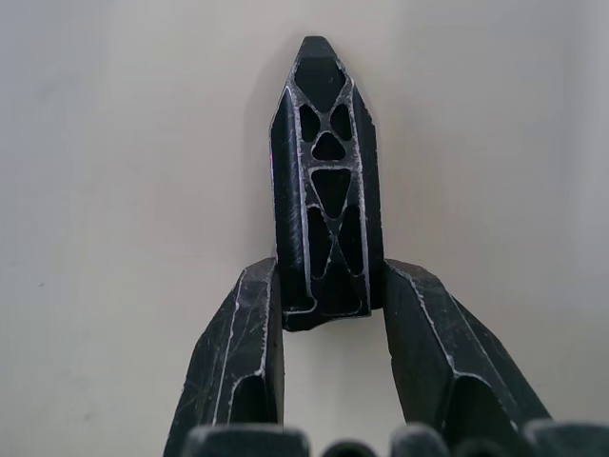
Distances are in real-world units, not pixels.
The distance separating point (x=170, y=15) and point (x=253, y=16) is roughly 0.023 m.
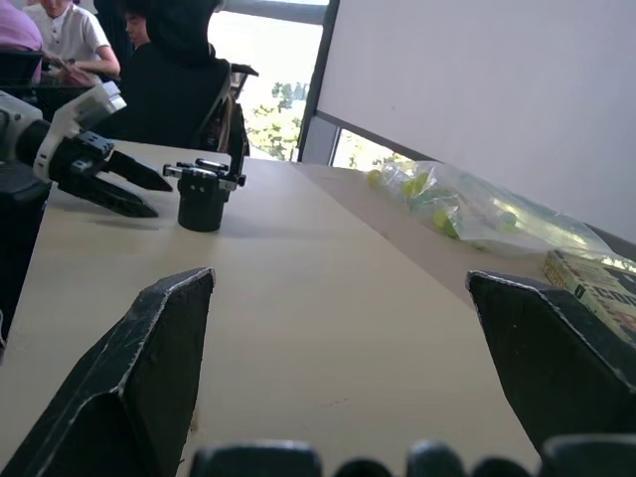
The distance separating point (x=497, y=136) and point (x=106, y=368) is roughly 0.874 m.
